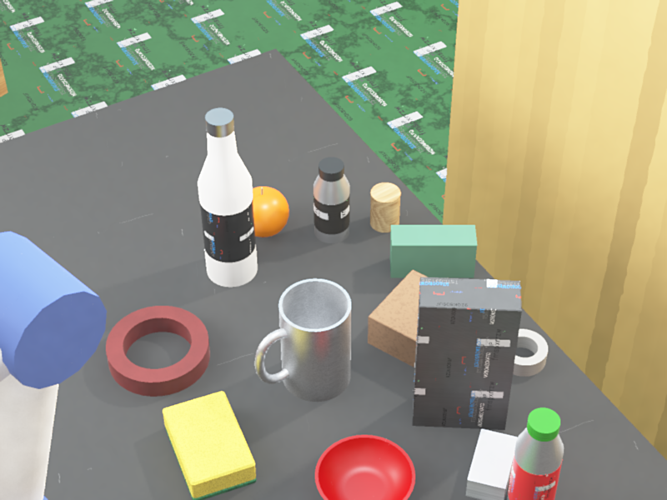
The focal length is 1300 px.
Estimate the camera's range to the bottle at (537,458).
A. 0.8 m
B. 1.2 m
B.
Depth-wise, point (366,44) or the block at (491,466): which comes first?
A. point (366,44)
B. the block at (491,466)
B.
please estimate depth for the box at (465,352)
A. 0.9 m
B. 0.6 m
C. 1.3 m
C.
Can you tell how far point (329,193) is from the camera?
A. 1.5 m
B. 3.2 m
A.
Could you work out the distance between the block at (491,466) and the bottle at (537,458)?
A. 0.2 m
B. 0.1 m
B.
